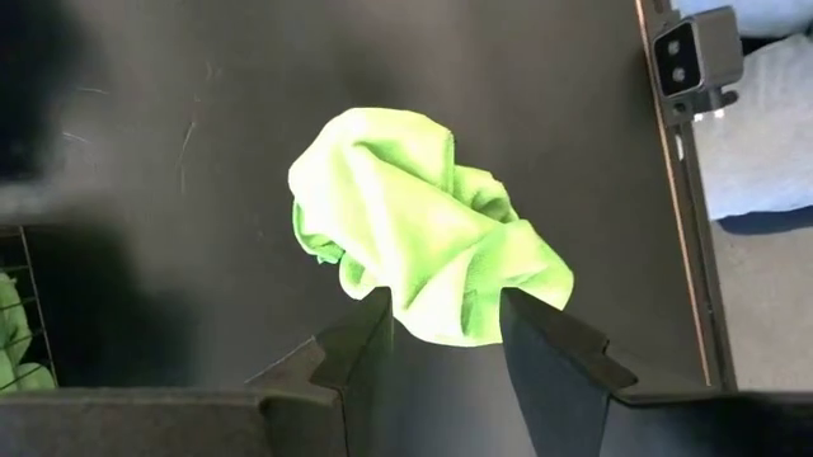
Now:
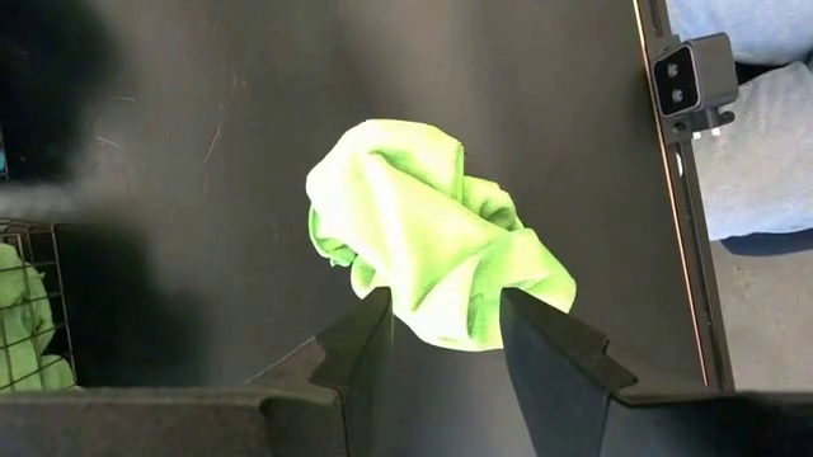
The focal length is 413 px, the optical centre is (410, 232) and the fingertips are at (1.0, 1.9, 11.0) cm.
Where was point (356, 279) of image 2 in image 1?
[345, 277]
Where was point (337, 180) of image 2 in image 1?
[320, 174]
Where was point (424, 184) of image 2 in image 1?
[413, 176]
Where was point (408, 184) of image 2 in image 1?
[395, 176]
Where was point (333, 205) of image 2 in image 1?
[317, 199]
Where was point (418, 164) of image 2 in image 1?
[406, 155]
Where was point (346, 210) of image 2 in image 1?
[331, 204]
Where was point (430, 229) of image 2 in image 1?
[419, 222]
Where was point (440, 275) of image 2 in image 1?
[433, 270]
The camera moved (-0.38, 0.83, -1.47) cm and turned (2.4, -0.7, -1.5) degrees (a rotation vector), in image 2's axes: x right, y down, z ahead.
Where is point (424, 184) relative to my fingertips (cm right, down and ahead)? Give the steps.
In image 1: (413, 176)
Lens distortion: small
With the camera's turn undone = (413, 176) rotated by (-2.4, 0.7, 1.5) degrees = (419, 194)
Disparity in y = 194 - 184 = 10 px
Pixels from centre = 194 - 232 = -38 px
Depth = (focal length · move down - pixels from centre · move ahead) / disparity = (413 · 0.83 - (-38) · (-1.47)) / 10 = (342.79 - 55.86) / 10 = 286.93 / 10 = 28.7 cm
Right of the camera = (x - centre x) · depth / focal length = (424 - 410) · 28.7 / 413 = 1.0 cm
Down from the camera = (y - centre y) · depth / focal length = (184 - 232) · 28.7 / 413 = -3.3 cm
From the fingertips = (right, down, depth) - fingertips = (1.0, -3.3, 28.7) - (1.0, 1.9, 11.0) = (0.0, -5.2, 17.7) cm
Between the fingers? no
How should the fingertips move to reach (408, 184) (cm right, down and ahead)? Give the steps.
In image 1: (395, 176)
Lens distortion: small
With the camera's turn undone = (395, 176) rotated by (-2.4, 0.7, 1.5) degrees = (401, 193)
Disparity in y = 193 - 184 = 9 px, too small to triangulate
Depth by eye ≈ 28.5 cm
Right of the camera = (x - centre x) · depth / focal length = (408 - 410) · 28.5 / 413 = -0.1 cm
Down from the camera = (y - centre y) · depth / focal length = (184 - 232) · 28.5 / 413 = -3.3 cm
From the fingertips = (right, down, depth) - fingertips = (-0.1, -3.3, 28.5) - (1.0, 1.9, 11.0) = (-1.1, -5.2, 17.5) cm
Between the fingers? no
